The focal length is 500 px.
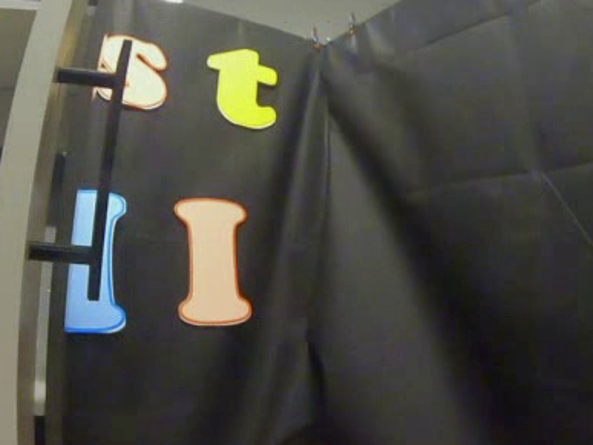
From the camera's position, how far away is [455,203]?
2.941ft

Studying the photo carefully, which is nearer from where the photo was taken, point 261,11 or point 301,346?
point 301,346

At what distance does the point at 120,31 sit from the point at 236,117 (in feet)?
1.240

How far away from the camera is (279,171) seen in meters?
1.193

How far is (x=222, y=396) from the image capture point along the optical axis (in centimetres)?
96.6

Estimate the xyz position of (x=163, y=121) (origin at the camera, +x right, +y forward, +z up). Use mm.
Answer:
(-287, 1033, 256)

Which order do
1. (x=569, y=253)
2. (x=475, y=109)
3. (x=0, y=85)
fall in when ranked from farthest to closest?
(x=475, y=109)
(x=569, y=253)
(x=0, y=85)

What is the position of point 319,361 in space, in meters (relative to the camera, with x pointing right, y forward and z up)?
(0.057, 1.032, -0.341)

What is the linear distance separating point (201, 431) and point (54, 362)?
673 millimetres

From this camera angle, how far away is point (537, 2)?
2.600ft

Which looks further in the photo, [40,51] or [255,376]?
[255,376]

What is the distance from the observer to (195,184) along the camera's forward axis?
1032mm

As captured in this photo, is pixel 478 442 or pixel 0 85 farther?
pixel 478 442

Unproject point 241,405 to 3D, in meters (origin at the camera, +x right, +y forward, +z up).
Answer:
(-0.110, 0.988, -0.450)

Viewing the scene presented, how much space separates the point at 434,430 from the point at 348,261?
44.4 cm

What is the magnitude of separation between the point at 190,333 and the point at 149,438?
259mm

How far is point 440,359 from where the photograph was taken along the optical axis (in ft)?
2.778

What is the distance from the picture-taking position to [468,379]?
2.599 ft

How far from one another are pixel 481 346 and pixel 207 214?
24.65 inches

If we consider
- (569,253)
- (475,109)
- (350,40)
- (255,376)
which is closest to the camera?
(569,253)

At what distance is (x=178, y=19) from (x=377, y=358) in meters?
1.055

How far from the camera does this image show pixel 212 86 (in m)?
1.153

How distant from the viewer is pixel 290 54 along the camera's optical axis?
52.71 inches
